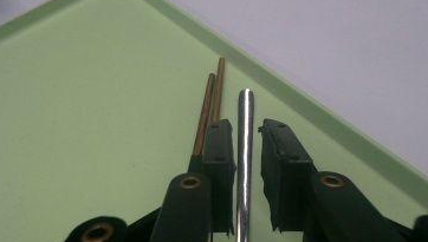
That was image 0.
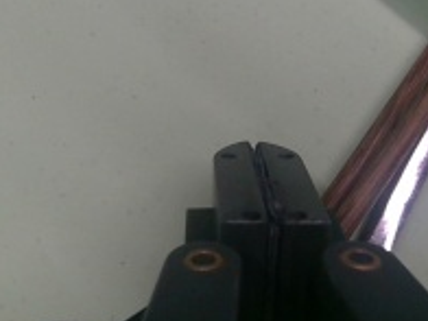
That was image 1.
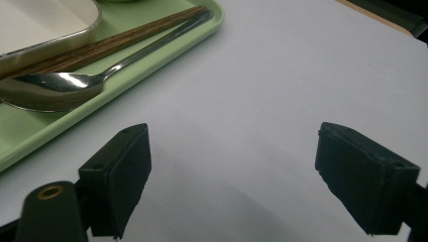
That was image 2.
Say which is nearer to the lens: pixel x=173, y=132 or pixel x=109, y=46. pixel x=173, y=132
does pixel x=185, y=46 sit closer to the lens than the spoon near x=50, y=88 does nope
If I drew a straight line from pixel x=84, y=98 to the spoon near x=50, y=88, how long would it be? 0.017 m
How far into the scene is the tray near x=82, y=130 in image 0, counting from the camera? 0.187 m
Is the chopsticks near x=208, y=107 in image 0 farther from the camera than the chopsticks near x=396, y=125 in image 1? yep
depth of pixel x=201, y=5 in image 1 0.130 m
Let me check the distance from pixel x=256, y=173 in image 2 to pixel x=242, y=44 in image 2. 0.129 m
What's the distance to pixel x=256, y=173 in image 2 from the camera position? 0.132 m
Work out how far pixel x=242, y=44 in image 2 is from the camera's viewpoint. 0.208 m
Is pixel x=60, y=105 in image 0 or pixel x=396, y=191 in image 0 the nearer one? pixel x=396, y=191 in image 0
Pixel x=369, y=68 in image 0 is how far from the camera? 0.177 m
